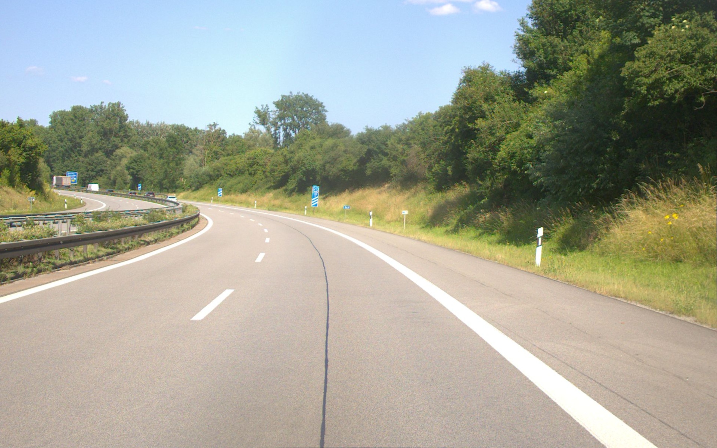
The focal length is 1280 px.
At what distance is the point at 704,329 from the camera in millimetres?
15548

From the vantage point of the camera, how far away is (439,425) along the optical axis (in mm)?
8851

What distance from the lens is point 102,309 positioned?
60.8 ft

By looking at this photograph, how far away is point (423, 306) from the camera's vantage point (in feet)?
62.4

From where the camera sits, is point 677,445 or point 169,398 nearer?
point 677,445

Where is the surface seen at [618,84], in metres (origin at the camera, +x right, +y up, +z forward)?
(8.77, 4.46, 42.65)

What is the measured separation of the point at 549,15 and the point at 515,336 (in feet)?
167

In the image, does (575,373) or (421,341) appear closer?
(575,373)

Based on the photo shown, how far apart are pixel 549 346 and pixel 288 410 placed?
500 centimetres

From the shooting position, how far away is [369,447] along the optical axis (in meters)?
8.13

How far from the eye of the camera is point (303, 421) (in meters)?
9.07

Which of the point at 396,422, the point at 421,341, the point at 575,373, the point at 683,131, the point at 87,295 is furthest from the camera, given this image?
the point at 683,131

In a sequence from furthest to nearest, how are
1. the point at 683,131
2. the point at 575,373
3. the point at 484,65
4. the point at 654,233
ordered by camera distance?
the point at 484,65 → the point at 683,131 → the point at 654,233 → the point at 575,373

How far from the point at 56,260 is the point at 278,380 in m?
19.7

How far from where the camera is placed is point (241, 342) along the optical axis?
1421cm

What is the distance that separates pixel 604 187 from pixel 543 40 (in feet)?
63.3

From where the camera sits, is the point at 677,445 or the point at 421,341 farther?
the point at 421,341

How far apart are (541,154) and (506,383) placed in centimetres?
4188

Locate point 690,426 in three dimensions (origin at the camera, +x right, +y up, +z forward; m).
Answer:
(2.30, -1.42, 8.81)

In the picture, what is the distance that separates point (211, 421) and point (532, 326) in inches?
301

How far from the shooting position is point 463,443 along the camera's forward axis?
8.18 meters

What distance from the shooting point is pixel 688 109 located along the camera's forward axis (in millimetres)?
42047

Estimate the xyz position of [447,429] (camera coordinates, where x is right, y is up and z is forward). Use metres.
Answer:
(0.62, -1.41, 8.63)
